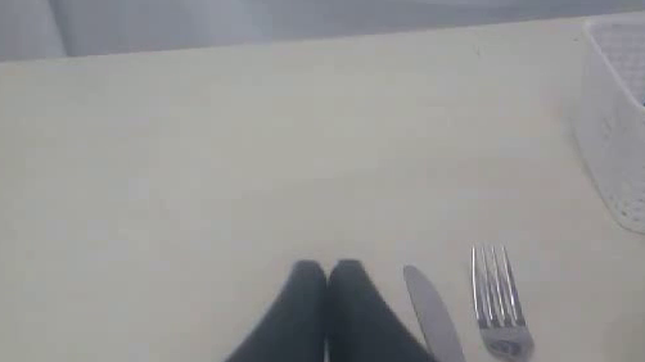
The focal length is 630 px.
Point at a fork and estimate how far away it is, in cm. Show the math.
Pixel: (506, 338)
Endpoints: (489, 349), (531, 336)
Apparent size = sqrt((531 - 489)^2 + (349 - 336)^2) = 44 px
True size ≈ 2.5 cm
Depth = focal length * true size / apparent size = 630 * 2.5 / 44 = 35.8 cm
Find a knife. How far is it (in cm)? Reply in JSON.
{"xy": [438, 329], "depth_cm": 34.4}
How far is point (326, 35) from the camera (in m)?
0.77
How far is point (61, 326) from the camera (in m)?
0.36
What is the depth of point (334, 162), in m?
0.48
